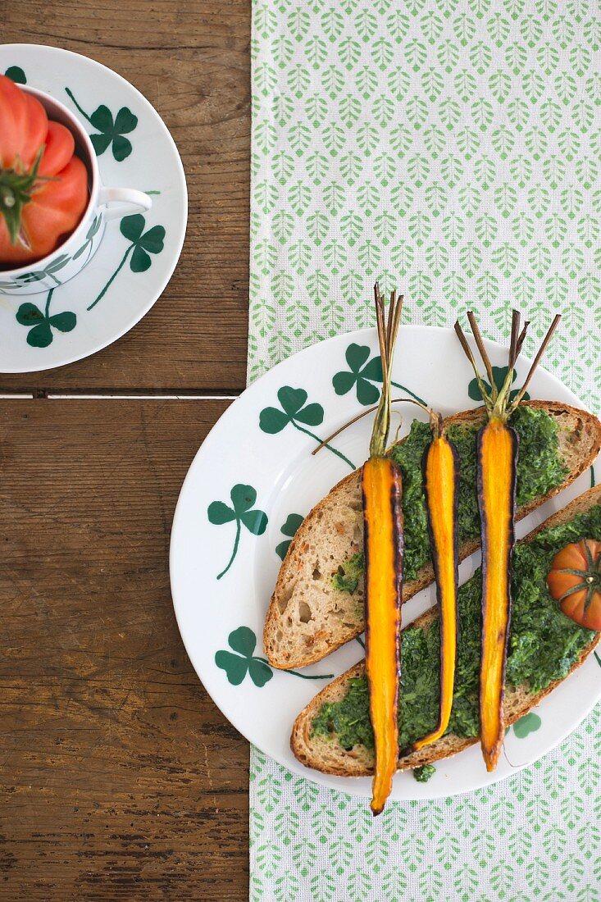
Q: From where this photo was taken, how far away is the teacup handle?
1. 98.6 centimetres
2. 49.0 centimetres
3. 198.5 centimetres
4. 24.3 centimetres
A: 2
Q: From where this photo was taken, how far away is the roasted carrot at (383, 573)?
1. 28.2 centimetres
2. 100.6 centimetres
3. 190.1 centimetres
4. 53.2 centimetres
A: 4
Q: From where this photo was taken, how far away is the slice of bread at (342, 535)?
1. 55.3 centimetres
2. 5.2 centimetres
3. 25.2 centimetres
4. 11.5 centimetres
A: 1
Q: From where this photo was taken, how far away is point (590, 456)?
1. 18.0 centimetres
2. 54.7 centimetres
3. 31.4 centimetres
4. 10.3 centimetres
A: 2
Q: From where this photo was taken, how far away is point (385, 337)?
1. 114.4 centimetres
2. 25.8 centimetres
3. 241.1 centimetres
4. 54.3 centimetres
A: 4
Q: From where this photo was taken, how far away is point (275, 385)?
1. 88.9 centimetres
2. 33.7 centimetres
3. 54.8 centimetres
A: 3
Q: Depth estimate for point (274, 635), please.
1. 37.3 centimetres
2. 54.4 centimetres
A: 2
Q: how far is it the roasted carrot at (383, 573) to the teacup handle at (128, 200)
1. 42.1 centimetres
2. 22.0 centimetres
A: 2
